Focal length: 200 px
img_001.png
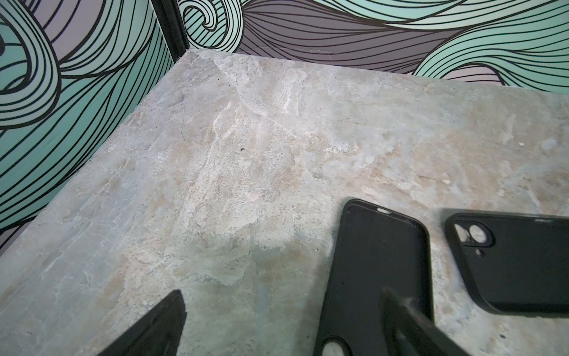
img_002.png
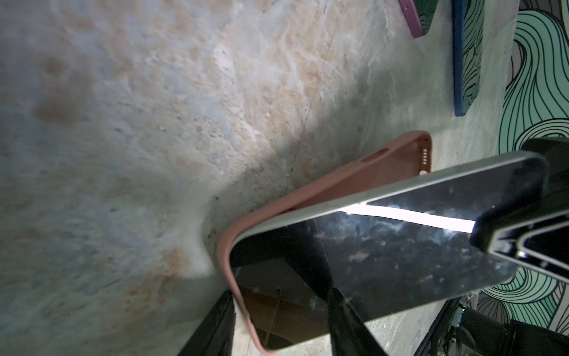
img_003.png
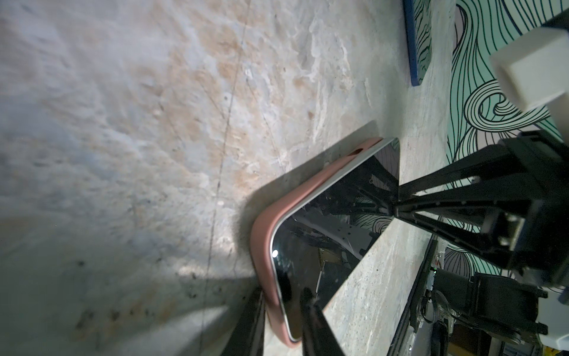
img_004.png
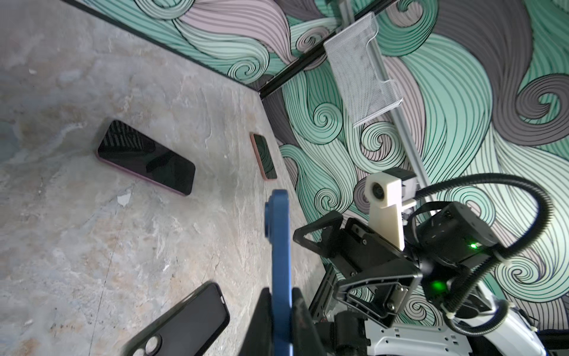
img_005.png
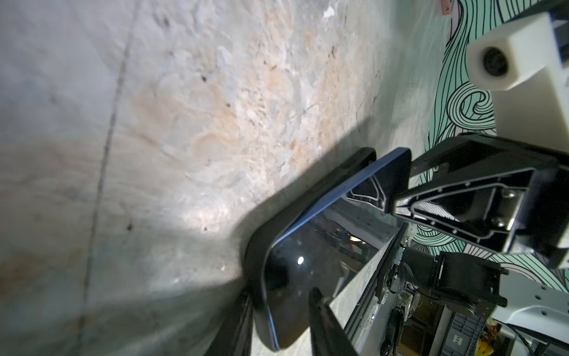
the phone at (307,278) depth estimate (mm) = 104
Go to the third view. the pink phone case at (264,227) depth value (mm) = 82
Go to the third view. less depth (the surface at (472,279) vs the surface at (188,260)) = surface at (188,260)
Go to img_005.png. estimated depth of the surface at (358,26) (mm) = 129
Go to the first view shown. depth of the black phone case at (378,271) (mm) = 161
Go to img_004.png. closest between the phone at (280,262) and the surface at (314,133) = phone at (280,262)
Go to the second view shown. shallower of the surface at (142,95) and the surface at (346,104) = surface at (142,95)
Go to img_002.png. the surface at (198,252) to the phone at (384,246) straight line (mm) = 82
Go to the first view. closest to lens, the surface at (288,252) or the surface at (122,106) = surface at (288,252)
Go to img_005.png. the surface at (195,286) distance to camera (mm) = 73
